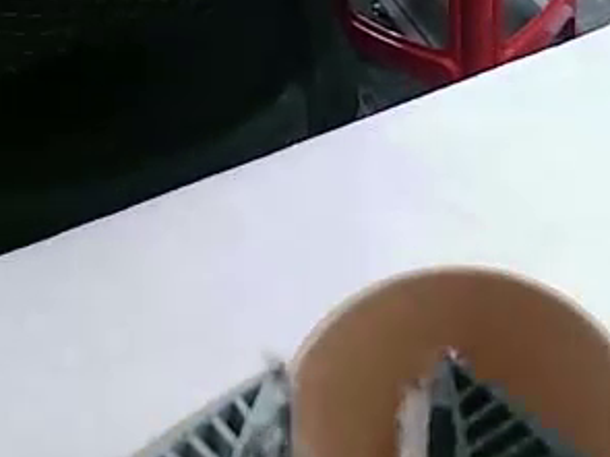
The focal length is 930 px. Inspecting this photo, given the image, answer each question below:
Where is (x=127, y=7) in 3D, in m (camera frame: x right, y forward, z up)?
(-0.140, 0.742, 0.175)

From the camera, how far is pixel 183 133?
2.677 ft

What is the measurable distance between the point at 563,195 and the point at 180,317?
19.5 centimetres

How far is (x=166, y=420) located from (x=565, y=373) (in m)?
0.23

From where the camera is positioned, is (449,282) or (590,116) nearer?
(449,282)

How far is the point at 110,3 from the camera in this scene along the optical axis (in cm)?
73.6

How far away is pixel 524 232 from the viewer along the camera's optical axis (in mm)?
443

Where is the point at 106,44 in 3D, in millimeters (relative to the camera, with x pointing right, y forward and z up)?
(-160, 758, 148)

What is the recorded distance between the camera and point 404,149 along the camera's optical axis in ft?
1.59

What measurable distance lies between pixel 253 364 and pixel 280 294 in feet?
0.12

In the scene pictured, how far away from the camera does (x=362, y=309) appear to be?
221 mm

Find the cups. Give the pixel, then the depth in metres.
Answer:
(553,340), 0.221 metres

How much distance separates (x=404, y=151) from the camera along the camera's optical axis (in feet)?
1.59

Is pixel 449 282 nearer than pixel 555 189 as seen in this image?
Yes

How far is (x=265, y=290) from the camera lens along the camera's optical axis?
0.44 m

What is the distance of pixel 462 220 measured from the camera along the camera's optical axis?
1.482 ft

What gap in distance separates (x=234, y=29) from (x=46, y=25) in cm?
15.2

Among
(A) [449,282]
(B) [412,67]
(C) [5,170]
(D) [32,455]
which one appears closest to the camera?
(A) [449,282]
